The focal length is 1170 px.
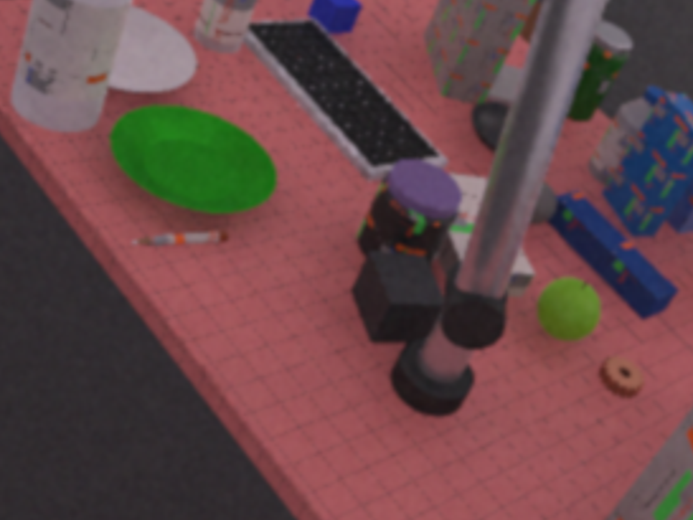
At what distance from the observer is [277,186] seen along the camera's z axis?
1.326 meters

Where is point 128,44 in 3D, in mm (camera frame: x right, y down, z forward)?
(-250, -251, 1422)

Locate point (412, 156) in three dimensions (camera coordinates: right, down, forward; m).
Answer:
(0.081, -0.127, 1.437)

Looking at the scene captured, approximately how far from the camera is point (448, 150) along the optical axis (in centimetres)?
150.7

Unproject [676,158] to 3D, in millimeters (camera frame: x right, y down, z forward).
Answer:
(414, -129, 1437)

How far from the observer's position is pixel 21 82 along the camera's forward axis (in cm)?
124.9

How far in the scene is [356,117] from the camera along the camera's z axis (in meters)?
1.456

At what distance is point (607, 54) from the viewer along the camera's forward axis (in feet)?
5.295

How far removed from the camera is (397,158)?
4.660 ft

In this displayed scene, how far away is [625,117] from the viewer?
60.32 inches

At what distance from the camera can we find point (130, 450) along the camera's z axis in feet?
7.036

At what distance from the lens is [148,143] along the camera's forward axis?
129.4 cm
